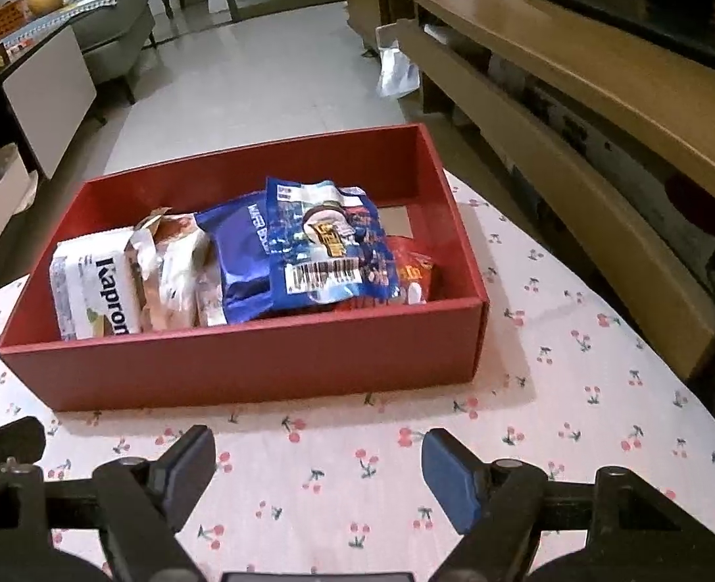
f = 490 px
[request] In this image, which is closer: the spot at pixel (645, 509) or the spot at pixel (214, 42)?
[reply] spot at pixel (645, 509)
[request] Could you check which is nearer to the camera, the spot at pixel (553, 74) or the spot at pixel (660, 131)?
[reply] spot at pixel (660, 131)
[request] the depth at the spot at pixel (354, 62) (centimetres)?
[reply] 148.2
